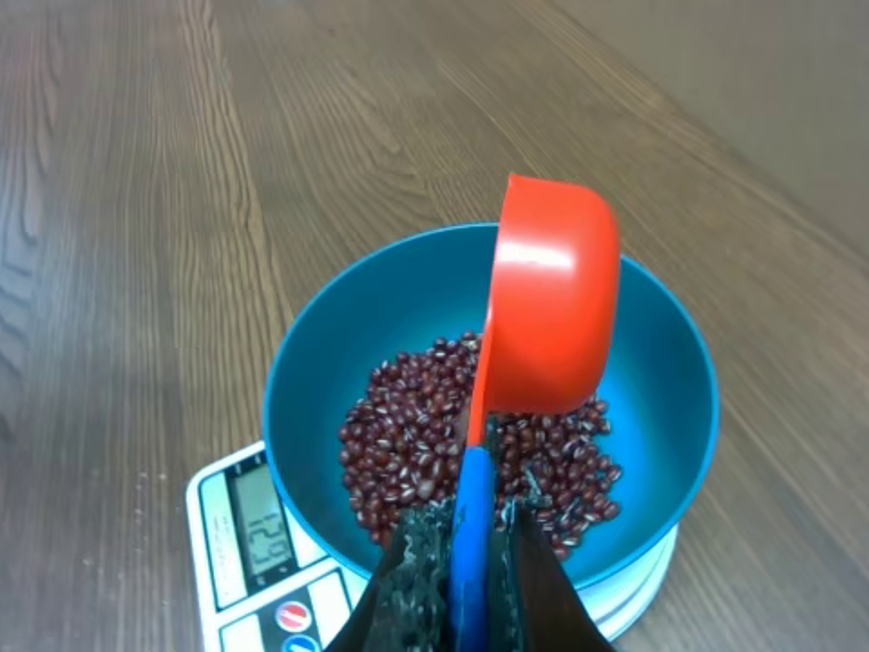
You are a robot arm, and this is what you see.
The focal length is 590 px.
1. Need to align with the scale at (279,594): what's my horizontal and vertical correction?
Left: 9.1cm; down: 14.0cm
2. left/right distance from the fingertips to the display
Left: 10.7cm
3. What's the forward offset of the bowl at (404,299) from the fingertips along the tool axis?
19.1cm
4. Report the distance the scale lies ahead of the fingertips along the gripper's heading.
10.9cm
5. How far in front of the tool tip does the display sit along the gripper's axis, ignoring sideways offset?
14.0cm
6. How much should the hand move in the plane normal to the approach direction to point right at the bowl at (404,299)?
Left: 4.2cm; down: 3.6cm
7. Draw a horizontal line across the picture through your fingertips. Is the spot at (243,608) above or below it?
Below
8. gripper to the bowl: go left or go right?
Left
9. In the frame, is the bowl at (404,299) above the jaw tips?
Yes
